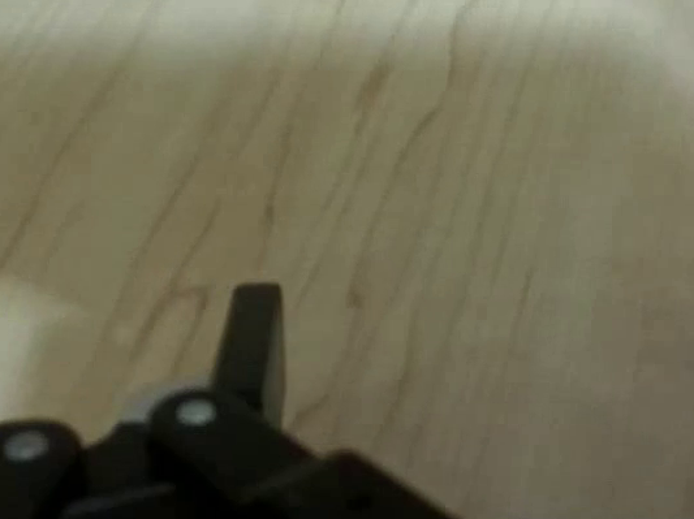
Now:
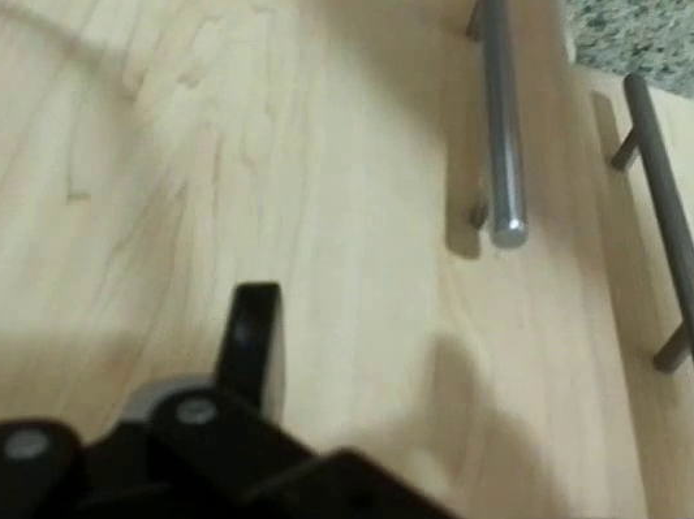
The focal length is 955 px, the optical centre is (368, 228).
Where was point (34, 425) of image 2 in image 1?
on the gripper
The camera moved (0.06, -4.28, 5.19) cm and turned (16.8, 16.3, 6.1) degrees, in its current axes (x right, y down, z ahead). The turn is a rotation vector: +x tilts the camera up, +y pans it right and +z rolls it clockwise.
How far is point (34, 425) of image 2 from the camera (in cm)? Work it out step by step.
Match in image 1: it moves with the camera, so can't triangulate
Depth by eye ≈ 10.9 cm
